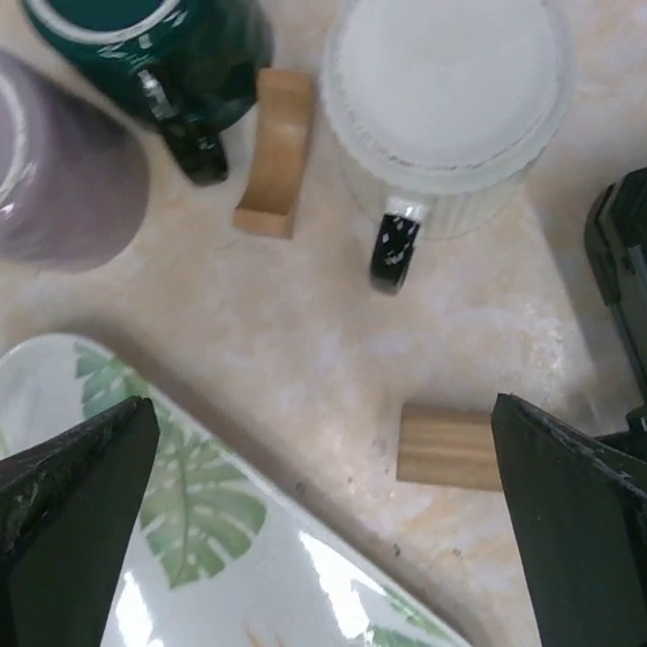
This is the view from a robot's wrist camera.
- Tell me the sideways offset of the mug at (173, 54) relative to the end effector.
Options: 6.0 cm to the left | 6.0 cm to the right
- 6.0 cm to the left
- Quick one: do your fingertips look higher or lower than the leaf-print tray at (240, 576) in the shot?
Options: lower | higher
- higher
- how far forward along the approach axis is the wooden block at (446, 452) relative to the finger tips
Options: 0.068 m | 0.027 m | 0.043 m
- 0.043 m
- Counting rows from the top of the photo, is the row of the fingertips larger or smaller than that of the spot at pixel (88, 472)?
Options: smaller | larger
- smaller
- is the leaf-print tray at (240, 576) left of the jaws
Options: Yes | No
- Yes
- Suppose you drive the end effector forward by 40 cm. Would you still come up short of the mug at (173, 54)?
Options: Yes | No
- No
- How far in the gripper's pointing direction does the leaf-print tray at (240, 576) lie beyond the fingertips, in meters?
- 0.013 m.
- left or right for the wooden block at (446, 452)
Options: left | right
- right
